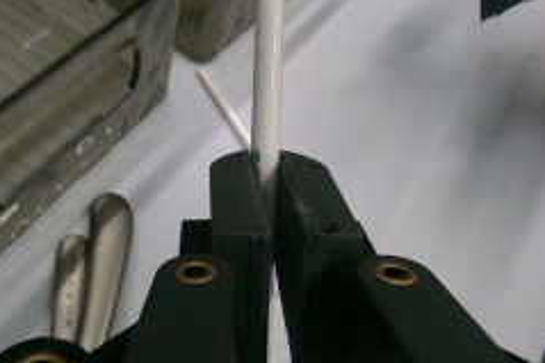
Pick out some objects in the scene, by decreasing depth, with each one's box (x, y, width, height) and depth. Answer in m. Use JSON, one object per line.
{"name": "silver cutlery handle", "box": [78, 194, 54, 158], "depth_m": 0.200}
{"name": "silver cutlery handle", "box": [50, 235, 39, 107], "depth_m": 0.193}

